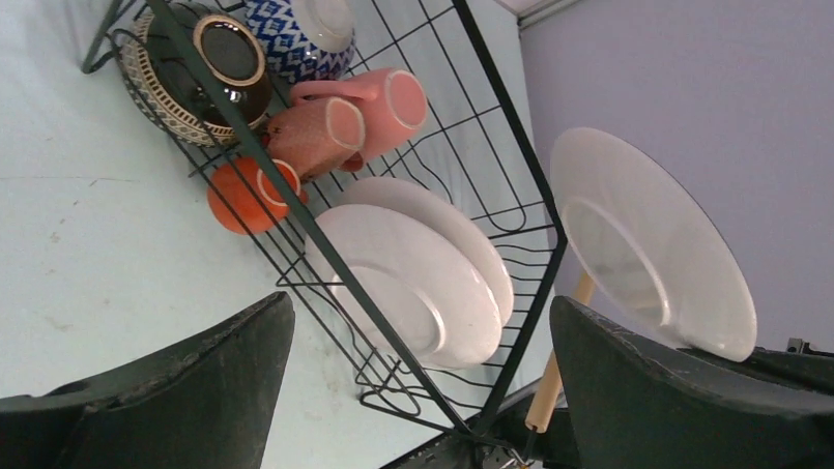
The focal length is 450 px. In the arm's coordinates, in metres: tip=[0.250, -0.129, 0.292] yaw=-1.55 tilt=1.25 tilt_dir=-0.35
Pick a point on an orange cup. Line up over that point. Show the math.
Orange cup: pixel (228, 183)
Spot straight below the gripper: (145, 324)
Error right in the image ≈ 0.031 m
Error up in the image ≈ 0.109 m
Image right, in the arm's axes = (cos(yaw), sin(yaw)) = (cos(-1.55), sin(-1.55)) = (0.021, -1.000)
Image up, in the arm's axes = (-sin(yaw), cos(yaw)) = (1.000, 0.021)
Move = error right · image right + error up · image up = 0.031 · (0.021, -1.000) + 0.109 · (1.000, 0.021) = (0.110, -0.029) m
Target = tip + move = (0.250, -0.129) + (0.110, -0.029) = (0.360, -0.158) m
Length of the move = √(0.110² + (-0.029)²) = 0.114 m
Lined up already (within 0.02 m)? 0.114 ≥ 0.02, so no
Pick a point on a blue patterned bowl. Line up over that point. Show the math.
Blue patterned bowl: pixel (300, 28)
Spot straight below the gripper: (145, 324)
Error right in the image ≈ 0.078 m
Error up in the image ≈ 0.267 m
Image right, in the arm's axes = (cos(yaw), sin(yaw)) = (cos(-1.55), sin(-1.55)) = (0.021, -1.000)
Image up, in the arm's axes = (-sin(yaw), cos(yaw)) = (1.000, 0.021)
Move = error right · image right + error up · image up = 0.078 · (0.021, -1.000) + 0.267 · (1.000, 0.021) = (0.269, -0.072) m
Target = tip + move = (0.250, -0.129) + (0.269, -0.072) = (0.519, -0.201) m
Length of the move = √(0.269² + (-0.072)²) = 0.278 m
Lined up already (within 0.02 m)? 0.278 ≥ 0.02, so no
